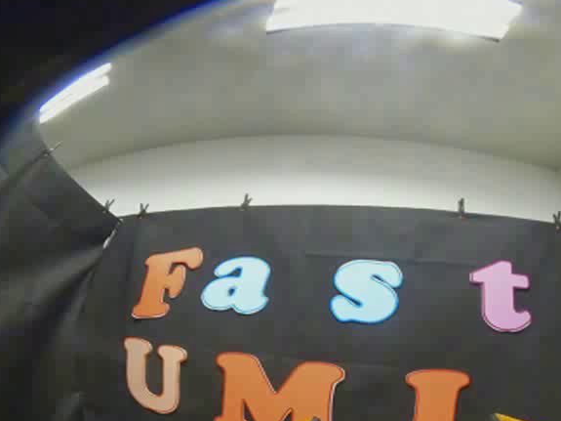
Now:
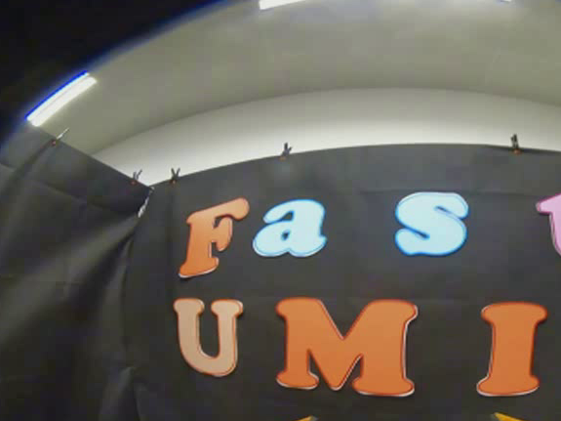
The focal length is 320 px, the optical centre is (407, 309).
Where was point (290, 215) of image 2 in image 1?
[238, 271]
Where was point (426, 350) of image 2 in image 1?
[352, 408]
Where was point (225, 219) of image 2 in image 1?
[180, 266]
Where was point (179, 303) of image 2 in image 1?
[129, 341]
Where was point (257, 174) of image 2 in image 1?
[215, 223]
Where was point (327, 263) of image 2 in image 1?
[266, 322]
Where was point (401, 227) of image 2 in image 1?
[337, 293]
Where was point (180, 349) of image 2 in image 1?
[127, 384]
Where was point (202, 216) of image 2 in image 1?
[160, 260]
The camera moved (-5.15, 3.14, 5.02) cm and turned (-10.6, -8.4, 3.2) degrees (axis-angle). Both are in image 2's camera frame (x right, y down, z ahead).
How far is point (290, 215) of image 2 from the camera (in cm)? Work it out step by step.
Same point in image 1: (238, 271)
Lens distortion: too large to triangulate
Estimated depth ≈ 73.1 cm
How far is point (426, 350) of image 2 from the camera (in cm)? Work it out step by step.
Same point in image 1: (352, 408)
Lens distortion: too large to triangulate
Estimated depth ≈ 69.1 cm
